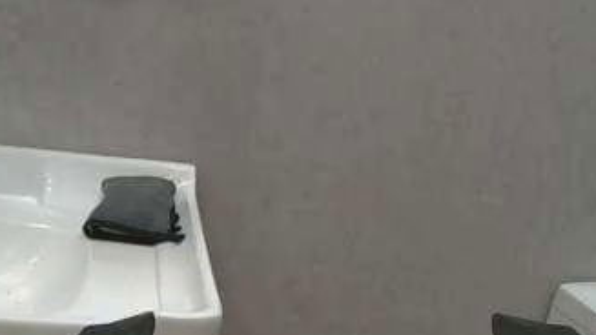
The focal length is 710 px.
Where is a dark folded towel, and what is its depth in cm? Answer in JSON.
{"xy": [137, 210], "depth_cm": 91.8}
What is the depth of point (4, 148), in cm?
99.9
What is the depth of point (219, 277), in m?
1.125
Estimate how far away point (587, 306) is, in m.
1.156
